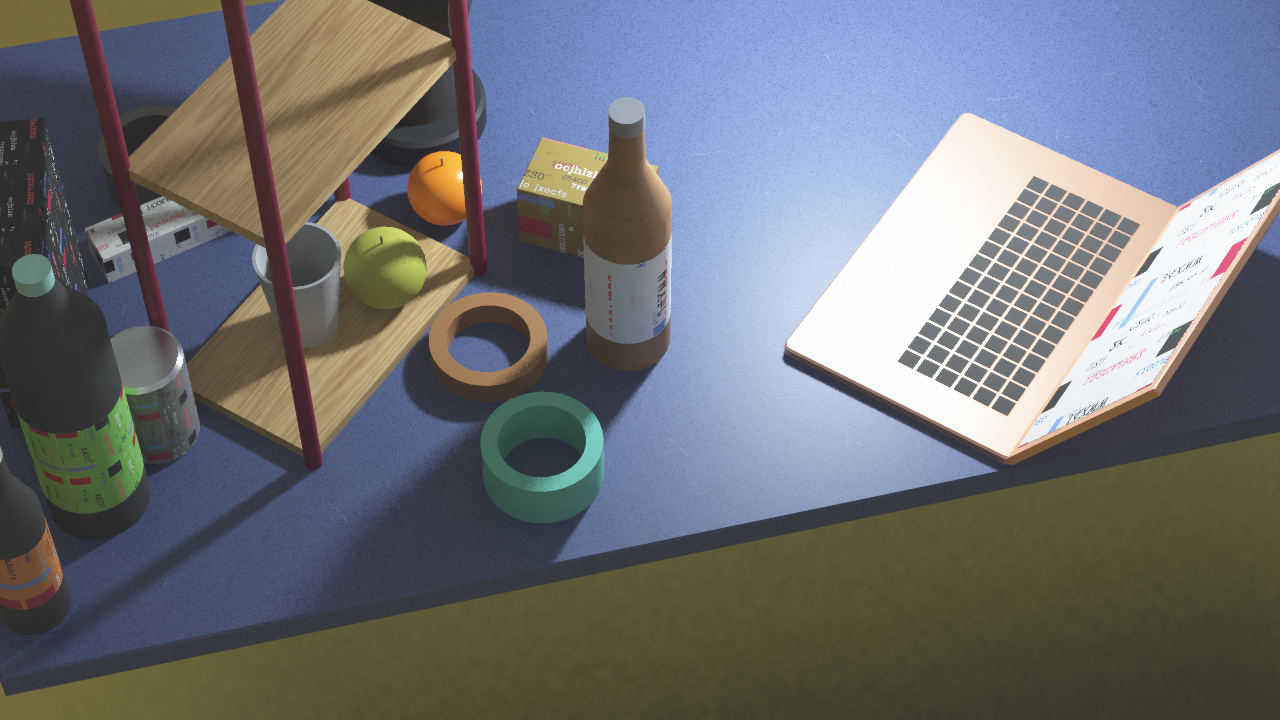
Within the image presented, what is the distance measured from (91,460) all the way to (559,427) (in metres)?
0.405

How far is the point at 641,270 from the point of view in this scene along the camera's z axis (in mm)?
2194

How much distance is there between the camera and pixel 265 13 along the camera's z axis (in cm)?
257.8

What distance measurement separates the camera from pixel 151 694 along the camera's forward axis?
9.171ft

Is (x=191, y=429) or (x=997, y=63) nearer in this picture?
(x=191, y=429)

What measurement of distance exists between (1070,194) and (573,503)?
58.3 centimetres

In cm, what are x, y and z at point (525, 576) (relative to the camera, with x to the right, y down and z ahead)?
(-9.7, 18.4, 218.2)

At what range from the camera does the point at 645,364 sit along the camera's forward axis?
2302 mm

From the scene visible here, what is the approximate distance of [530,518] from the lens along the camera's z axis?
86.61 inches

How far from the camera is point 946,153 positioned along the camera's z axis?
2447 millimetres

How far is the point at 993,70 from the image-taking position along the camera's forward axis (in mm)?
2529

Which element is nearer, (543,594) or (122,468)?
(122,468)

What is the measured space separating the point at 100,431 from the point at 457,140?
1.685 feet

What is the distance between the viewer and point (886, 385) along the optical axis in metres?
2.279

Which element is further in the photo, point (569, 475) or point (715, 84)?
point (715, 84)

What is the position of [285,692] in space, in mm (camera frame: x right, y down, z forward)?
(-387, 363, 2797)

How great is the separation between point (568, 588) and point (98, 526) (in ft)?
2.635
